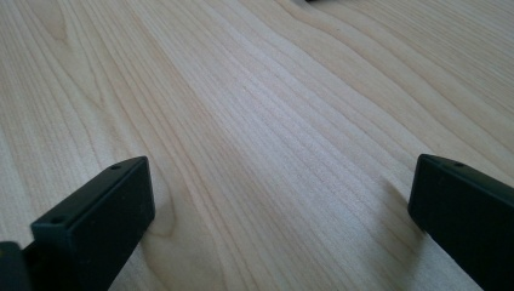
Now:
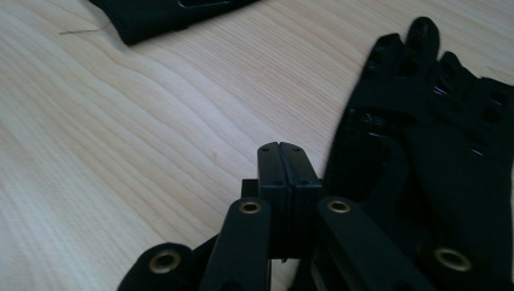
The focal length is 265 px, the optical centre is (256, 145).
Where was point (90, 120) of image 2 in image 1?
[272, 79]
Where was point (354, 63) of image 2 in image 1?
out of view
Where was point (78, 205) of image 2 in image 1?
[268, 180]
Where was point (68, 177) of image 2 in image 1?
[253, 143]
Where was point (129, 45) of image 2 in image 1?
[308, 1]
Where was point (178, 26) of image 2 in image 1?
out of view
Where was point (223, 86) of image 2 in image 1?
[433, 60]
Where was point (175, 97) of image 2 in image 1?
[372, 65]
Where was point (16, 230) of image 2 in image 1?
[199, 198]
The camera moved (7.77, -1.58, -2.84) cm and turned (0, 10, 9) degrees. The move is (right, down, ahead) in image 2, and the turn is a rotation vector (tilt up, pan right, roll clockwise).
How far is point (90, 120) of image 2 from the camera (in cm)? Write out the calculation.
Same point in image 1: (272, 79)
Lens distortion: small
With the camera's turn undone = (272, 79) rotated by (0, -10, -9) degrees = (215, 80)
Parallax in x = 215 - 90 = 125 px
Pixels from centre = 215 - 256 = -41 px
Depth = (focal length · move right - pixels from centre · move ahead) / parallax = (265 · 7.77 - (-41) · (-2.84)) / 125 = (2059.05 - 116.44) / 125 = 1942.61 / 125 = 15.5 cm
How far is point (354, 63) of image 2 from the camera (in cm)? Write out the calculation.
Same point in image 1: out of view, so can't triangulate
Depth by eye ≈ 18.9 cm
